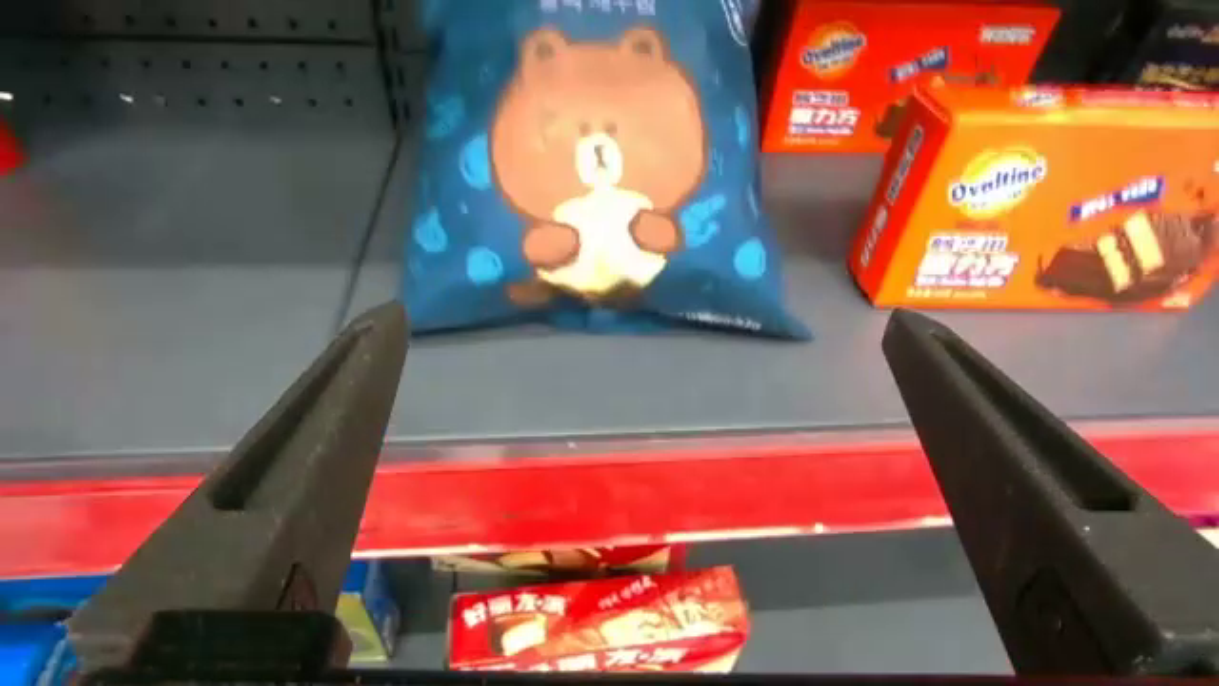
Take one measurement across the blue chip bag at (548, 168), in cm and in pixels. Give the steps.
Actual size ≈ 14.1 cm
Edges: (419, 168), (757, 168)
Apparent size = 757 - 419 = 338 px
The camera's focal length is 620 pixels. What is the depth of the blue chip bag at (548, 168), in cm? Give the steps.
Depth = focal length × actual size / apparent size = 620 × 14.1 / 338 = 25.9 cm
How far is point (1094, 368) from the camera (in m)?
0.29
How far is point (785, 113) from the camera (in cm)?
43.2
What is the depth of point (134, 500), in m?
0.24
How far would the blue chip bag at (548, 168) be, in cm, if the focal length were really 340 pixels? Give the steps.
Depth = focal length × actual size / apparent size = 340 × 14.1 / 338 = 14.2 cm
